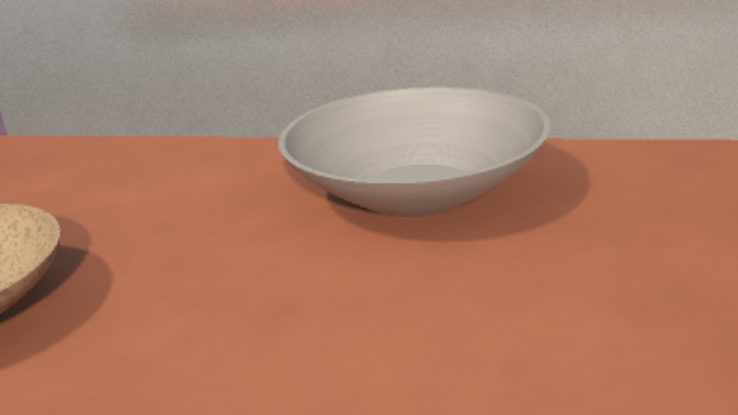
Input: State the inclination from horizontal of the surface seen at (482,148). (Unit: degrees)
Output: Approx. 38°
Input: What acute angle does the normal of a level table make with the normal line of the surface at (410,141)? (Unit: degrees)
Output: Approx. 38°
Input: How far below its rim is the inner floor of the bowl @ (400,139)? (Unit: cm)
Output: Approx. 3.6 cm
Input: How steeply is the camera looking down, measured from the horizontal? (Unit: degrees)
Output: Approx. 26°
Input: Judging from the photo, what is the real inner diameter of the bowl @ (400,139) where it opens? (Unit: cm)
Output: Approx. 14.0 cm
